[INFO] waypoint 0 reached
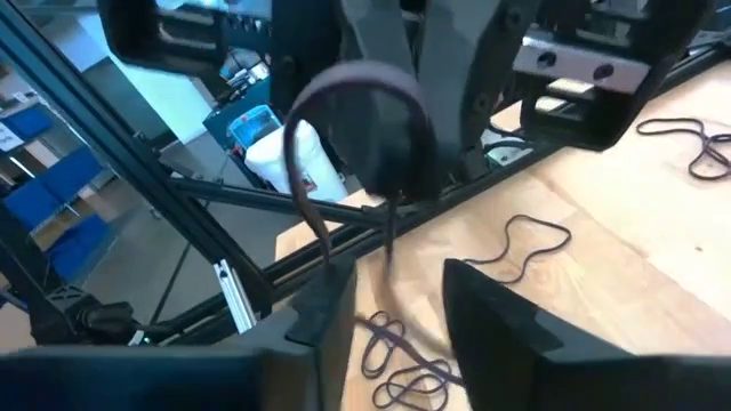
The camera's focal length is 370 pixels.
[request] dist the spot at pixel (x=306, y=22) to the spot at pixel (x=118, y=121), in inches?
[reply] 15.9 in
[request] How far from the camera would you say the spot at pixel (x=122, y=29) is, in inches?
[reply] 4.7 in
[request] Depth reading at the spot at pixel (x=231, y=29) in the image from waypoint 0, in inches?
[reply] 4.9 in
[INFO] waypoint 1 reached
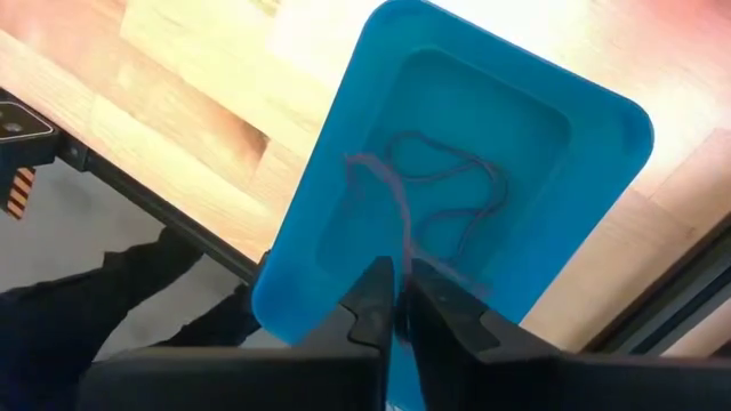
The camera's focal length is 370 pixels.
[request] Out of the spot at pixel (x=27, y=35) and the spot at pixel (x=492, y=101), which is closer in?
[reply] the spot at pixel (x=492, y=101)
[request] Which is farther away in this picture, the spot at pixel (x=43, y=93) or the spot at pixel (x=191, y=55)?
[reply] the spot at pixel (x=43, y=93)
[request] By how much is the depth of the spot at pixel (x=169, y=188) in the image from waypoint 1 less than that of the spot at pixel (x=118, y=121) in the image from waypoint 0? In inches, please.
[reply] 5.0 in
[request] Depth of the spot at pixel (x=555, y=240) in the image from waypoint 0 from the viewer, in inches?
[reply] 15.9 in
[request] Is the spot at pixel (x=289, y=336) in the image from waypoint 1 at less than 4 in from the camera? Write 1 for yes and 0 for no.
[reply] 0
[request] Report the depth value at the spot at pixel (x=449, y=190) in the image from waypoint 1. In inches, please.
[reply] 9.0 in
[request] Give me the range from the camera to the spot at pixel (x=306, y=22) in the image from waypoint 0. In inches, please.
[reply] 4.1 in
